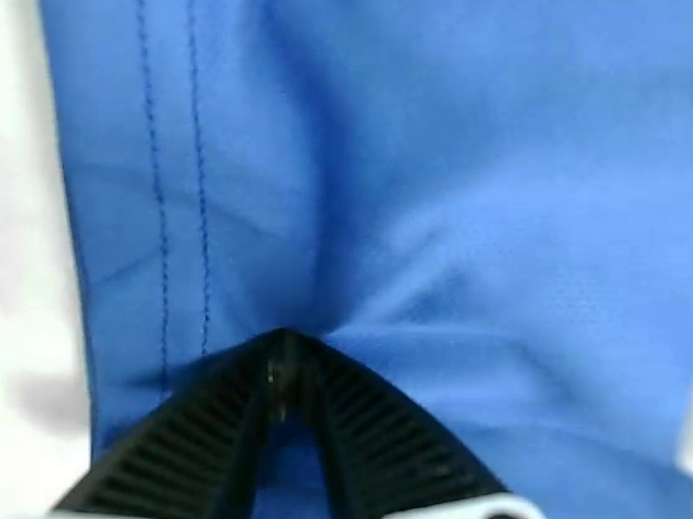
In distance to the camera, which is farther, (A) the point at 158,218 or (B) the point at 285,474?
(B) the point at 285,474

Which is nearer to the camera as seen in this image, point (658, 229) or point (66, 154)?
point (66, 154)

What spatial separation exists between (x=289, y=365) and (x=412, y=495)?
41 mm

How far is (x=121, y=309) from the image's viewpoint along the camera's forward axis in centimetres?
11.0

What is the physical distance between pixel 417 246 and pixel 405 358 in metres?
0.029

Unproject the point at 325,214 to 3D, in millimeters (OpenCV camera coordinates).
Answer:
(-4, -9, 108)

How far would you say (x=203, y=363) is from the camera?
11.8 centimetres

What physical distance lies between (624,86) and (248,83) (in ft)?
0.214

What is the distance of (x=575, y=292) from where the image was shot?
0.121 m

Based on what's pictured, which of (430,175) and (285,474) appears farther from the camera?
(285,474)

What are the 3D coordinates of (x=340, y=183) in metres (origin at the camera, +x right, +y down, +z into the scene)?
(-0.001, -0.014, 0.105)

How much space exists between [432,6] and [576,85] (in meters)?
0.030

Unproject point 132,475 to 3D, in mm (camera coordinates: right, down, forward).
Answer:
(-32, 33, 85)

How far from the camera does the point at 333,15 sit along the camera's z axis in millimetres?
90

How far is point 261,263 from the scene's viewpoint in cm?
11.1

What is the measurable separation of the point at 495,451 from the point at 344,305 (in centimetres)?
6.1

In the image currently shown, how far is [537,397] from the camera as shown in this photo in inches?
5.45

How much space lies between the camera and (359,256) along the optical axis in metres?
0.112

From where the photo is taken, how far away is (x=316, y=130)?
3.95 inches

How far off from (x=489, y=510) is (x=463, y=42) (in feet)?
0.235

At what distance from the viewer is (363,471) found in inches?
3.40
